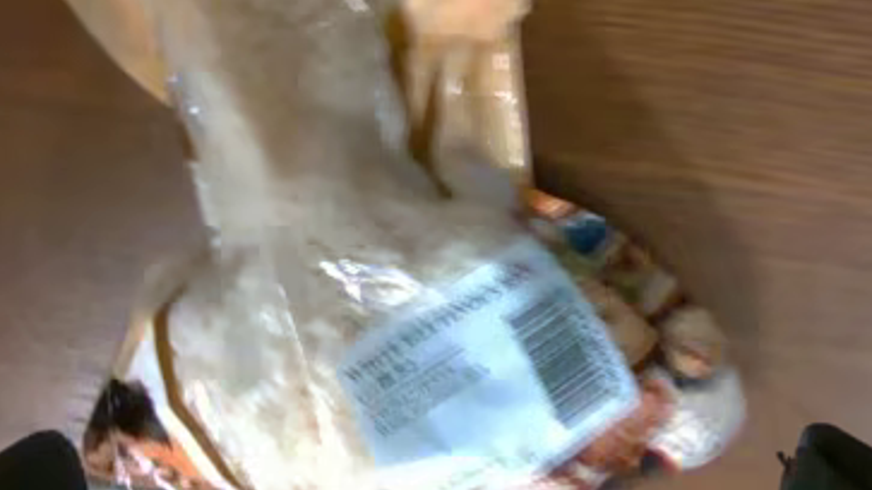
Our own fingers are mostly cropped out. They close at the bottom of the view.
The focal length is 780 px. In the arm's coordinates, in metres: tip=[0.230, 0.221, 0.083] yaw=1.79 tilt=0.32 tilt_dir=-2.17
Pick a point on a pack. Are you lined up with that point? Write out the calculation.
Pack: at (359, 248)
Going straight down, the gripper lands at: (502, 336)
Error right in the picture ≈ -0.025 m
Error up in the picture ≈ 0.015 m
Picture right, in the arm's axes = (cos(yaw), sin(yaw)) = (cos(1.79), sin(1.79)) = (-0.217, 0.976)
Picture up, in the arm's axes = (-sin(yaw), cos(yaw)) = (-0.976, -0.217)
Move = error right × picture right + error up × picture up = -0.025 × (-0.217, 0.976) + 0.015 × (-0.976, -0.217) = (-0.009, -0.028) m
Target = tip + move = (0.230, 0.221) + (-0.009, -0.028) = (0.221, 0.193) m
Length of the move = √((-0.009)² + (-0.028)²) = 0.029 m
Lined up (within 0.02 m)? 0.029 ≥ 0.02, so no
